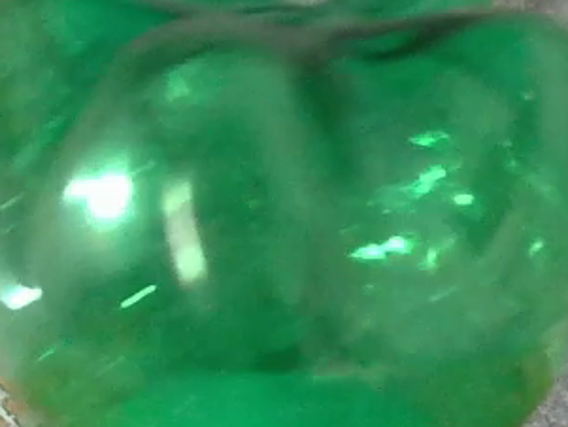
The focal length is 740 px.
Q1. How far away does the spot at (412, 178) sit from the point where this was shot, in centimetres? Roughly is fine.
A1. about 8 centimetres

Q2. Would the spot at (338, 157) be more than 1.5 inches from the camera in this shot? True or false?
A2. true

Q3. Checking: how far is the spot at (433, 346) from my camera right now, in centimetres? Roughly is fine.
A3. about 8 centimetres

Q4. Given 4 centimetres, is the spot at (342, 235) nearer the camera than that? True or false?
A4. false

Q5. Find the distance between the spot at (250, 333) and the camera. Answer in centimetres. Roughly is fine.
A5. about 8 centimetres

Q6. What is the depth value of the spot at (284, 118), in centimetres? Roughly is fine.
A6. about 7 centimetres

